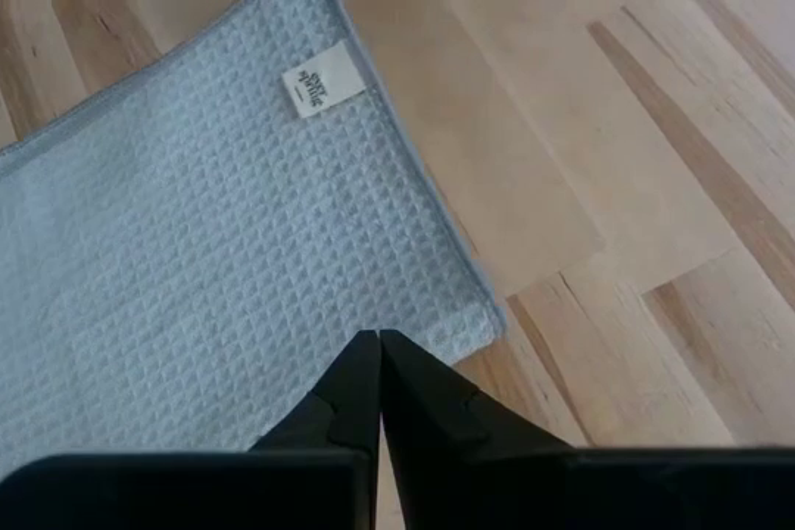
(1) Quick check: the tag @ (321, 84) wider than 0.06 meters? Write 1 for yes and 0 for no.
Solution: 0
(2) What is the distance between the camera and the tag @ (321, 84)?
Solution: 8.7 inches
